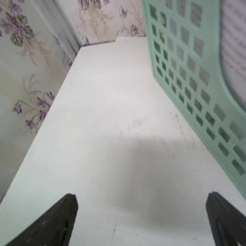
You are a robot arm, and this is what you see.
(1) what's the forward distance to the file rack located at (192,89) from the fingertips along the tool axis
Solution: 87 mm
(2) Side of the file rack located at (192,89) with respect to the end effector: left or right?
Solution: right
